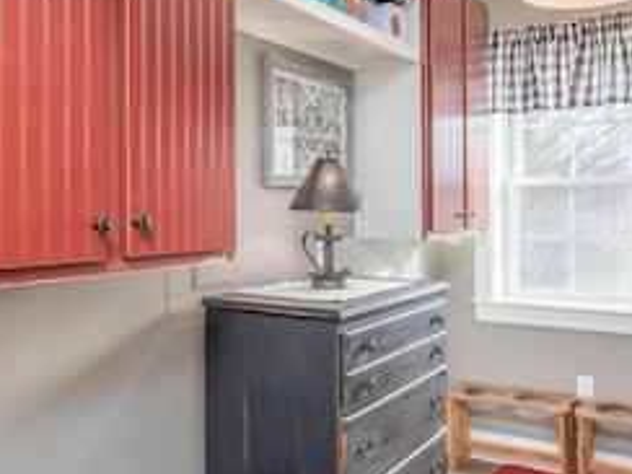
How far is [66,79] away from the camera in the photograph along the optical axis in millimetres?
1212

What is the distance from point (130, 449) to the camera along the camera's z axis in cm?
187

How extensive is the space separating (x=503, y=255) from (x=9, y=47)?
9.99 ft

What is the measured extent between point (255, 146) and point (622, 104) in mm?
2031

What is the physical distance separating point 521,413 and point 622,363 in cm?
57

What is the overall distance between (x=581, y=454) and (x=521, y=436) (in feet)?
1.41

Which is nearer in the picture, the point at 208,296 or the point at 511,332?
the point at 208,296

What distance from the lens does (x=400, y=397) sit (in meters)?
2.09

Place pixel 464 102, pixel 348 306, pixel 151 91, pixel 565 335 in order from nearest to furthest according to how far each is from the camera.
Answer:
pixel 151 91 → pixel 348 306 → pixel 464 102 → pixel 565 335

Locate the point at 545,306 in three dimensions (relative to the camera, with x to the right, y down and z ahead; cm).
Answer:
(116, 35, 354)

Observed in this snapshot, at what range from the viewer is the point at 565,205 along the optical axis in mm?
3582

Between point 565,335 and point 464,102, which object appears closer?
point 464,102

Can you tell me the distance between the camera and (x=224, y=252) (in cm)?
166

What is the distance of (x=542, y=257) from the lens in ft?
12.0

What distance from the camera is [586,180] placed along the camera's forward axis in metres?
3.50

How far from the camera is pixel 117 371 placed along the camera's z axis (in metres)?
1.82

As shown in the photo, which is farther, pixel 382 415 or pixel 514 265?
pixel 514 265

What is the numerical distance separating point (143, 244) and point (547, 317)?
2658 mm

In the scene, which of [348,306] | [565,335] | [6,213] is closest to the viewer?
[6,213]

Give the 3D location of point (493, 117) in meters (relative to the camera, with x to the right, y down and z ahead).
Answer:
(0.94, -0.63, 3.66)

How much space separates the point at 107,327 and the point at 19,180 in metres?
0.73

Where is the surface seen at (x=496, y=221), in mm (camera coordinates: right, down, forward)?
(961, -85, 3708)

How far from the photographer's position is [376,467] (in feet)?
6.46
